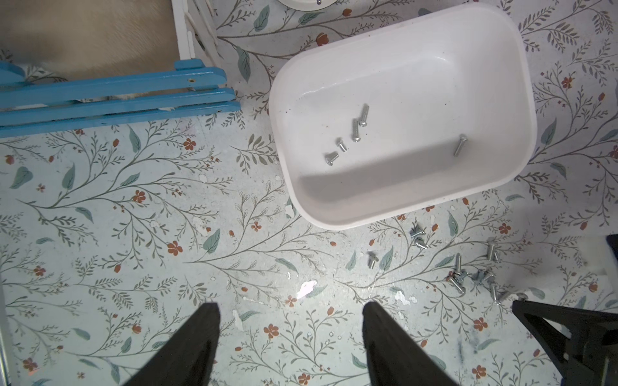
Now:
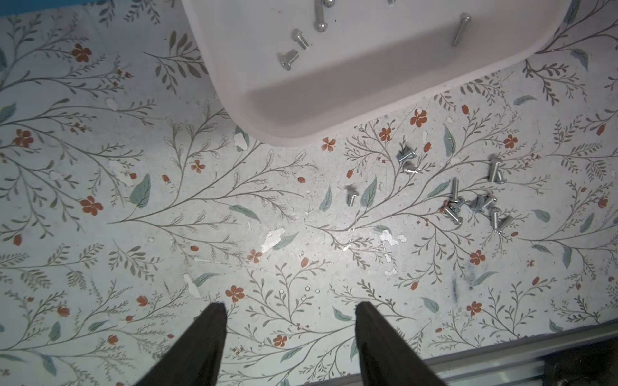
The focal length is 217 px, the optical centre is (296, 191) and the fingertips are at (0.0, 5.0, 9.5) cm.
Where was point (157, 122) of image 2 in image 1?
[232, 192]
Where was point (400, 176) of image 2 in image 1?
[412, 248]
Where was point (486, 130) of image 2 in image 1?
[483, 218]
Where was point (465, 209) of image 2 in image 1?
[467, 280]
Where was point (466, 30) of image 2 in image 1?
[464, 146]
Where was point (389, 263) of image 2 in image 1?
[402, 320]
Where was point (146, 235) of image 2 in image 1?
[210, 275]
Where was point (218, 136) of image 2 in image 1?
[274, 206]
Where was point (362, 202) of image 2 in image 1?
[380, 266]
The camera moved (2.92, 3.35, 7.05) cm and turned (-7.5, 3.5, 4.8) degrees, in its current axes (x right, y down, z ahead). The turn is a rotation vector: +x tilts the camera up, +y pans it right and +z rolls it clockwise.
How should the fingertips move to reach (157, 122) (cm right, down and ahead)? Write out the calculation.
Same point in image 1: (232, 192)
Lens distortion: small
With the camera's turn undone = (232, 192) rotated by (7.5, -3.5, -4.8) degrees = (216, 169)
Parallax in x = 216 - 157 = 59 px
Pixels from centre = 216 - 296 = -80 px
Depth = (focal length * move right - pixels from centre * move ahead) / parallax = (217 * 2.92 - (-80) * 7.05) / 59 = (633.64 - (-564)) / 59 = 1197.64 / 59 = 20.3 cm
Right of the camera: about -12.9 cm
Down from the camera: about -6.1 cm
Offset = (right, down, depth) - fingertips = (-12.9, -6.1, 20.3) - (0.0, 5.0, 9.5) = (-12.9, -11.1, 10.8) cm
Between the fingers? no
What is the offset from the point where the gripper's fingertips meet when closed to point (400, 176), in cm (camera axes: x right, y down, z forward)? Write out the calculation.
Same point in image 1: (412, 248)
Lens distortion: small, but non-square pixels can throw off triangulation
Depth: about 22.5 cm
Right of the camera = (x - centre x) * depth / focal length = (400 - 296) * 22.5 / 217 = 10.8 cm
Down from the camera = (y - centre y) * depth / focal length = (176 - 191) * 22.5 / 217 = -1.6 cm
Offset = (right, down, depth) - fingertips = (10.8, -1.6, 22.5) - (0.0, 5.0, 9.5) = (10.8, -6.6, 13.0) cm
Between the fingers? no
